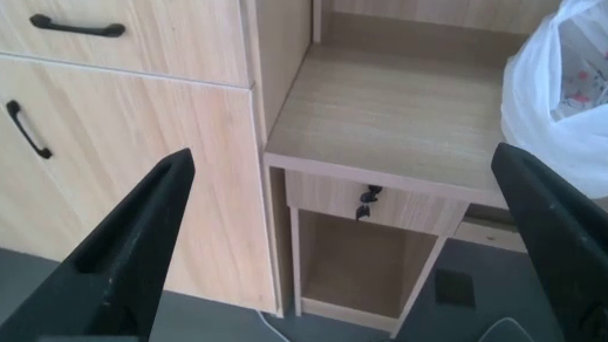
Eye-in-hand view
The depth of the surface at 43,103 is 57.1 centimeters.
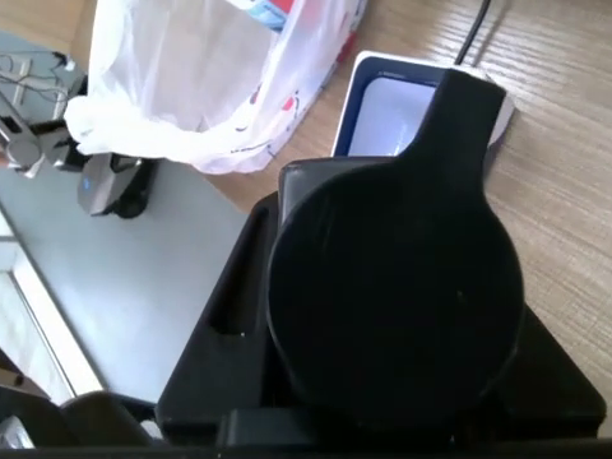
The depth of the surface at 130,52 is 43.1 centimeters.
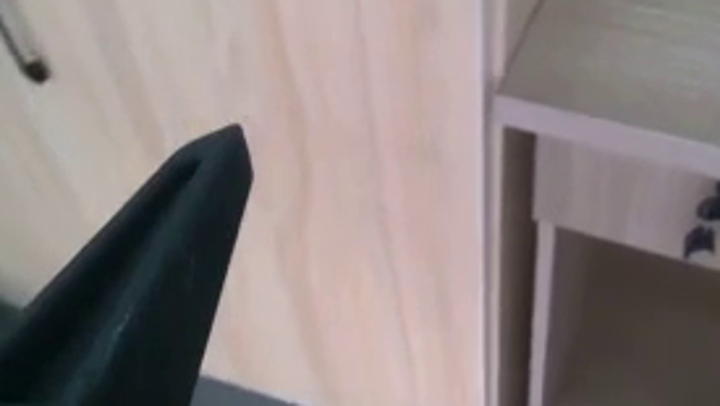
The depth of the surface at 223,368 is 106.5 centimeters.
